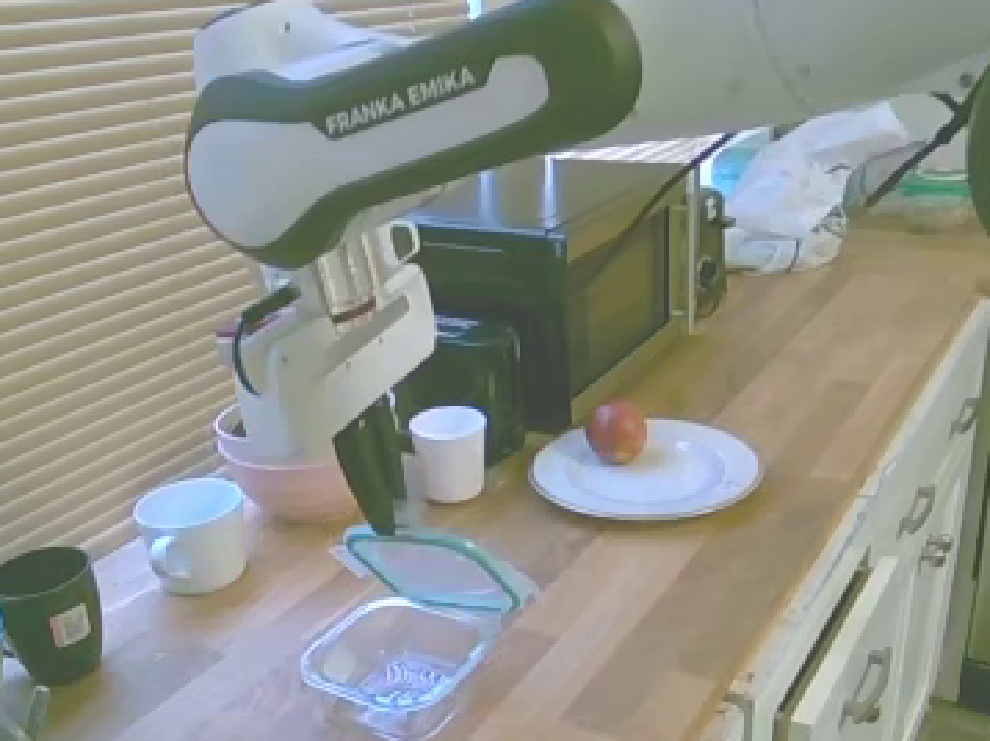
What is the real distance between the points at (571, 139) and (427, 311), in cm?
34.3
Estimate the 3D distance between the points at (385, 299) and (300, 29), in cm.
19.6
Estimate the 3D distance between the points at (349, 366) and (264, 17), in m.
0.215
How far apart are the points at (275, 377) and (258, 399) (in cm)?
1.9
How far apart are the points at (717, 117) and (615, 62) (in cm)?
5.6
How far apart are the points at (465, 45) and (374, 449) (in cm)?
34.6
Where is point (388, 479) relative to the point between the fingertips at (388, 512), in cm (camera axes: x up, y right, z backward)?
2.4, 0.2, 2.1
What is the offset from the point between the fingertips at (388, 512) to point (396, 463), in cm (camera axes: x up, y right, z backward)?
3.6, 0.7, 1.2
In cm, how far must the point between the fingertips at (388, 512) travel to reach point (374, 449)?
5.9
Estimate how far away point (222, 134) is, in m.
0.536
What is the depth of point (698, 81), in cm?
45.7
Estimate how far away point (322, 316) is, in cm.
69.7
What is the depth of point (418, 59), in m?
0.479
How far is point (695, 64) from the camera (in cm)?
45.2
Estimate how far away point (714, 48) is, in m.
0.447
